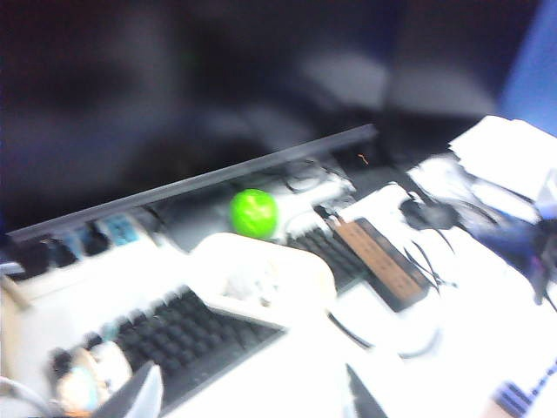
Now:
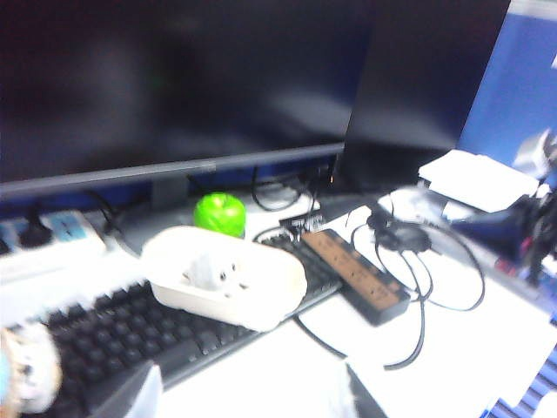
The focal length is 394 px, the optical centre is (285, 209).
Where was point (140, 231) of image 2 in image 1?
[184, 225]
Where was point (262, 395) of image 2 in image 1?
[295, 383]
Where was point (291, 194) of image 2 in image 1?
[320, 171]
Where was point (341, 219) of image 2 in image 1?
[371, 198]
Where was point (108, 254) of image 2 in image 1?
[158, 249]
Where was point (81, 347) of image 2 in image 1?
[145, 349]
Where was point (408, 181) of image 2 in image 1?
[442, 149]
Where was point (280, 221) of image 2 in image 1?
[311, 206]
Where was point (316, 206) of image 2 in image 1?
[347, 187]
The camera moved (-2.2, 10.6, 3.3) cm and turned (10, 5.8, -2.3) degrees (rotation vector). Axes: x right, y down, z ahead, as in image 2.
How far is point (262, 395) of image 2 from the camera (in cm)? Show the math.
Match in image 1: (295, 383)
Lens distortion: small
Without the rotation = (295, 383) rotated by (-10, -5.8, 2.3) degrees = (245, 473)
Parallax in y = 473 - 395 = 78 px
Pixels from centre = 473 - 209 = 264 px
Depth = (focal length * move down - pixels from centre * move ahead) / parallax = (394 * 10.6 - 264 * 3.3) / 78 = (4176.4 - 871.2) / 78 = 3305.2 / 78 = 42.4 cm
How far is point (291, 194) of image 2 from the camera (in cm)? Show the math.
Match in image 1: (320, 171)
Lens distortion: small
Without the rotation = (320, 171) rotated by (-10, -5.8, 2.3) degrees = (280, 241)
Parallax in y = 241 - 194 = 47 px
Pixels from centre = 241 - 209 = 32 px
Depth = (focal length * move down - pixels from centre * move ahead) / parallax = (394 * 10.6 - 32 * 3.3) / 47 = (4176.4 - 105.6) / 47 = 4070.8 / 47 = 86.6 cm
